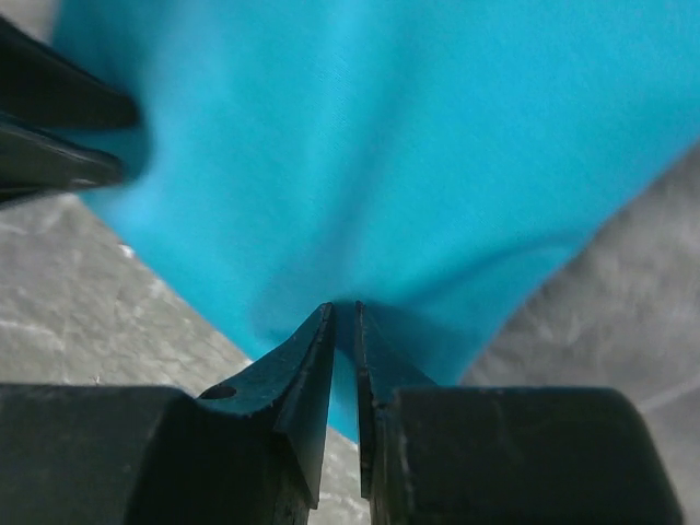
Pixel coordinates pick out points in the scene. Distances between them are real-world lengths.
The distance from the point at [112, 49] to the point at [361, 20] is 4.8 in.
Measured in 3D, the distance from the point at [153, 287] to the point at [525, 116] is 7.7 in.
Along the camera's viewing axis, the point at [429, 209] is 5.3 in out.
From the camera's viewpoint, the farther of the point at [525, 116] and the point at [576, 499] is the point at [525, 116].
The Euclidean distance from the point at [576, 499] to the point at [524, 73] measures 4.6 in.
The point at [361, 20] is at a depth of 5.1 in.
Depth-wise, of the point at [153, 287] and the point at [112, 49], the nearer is the point at [112, 49].
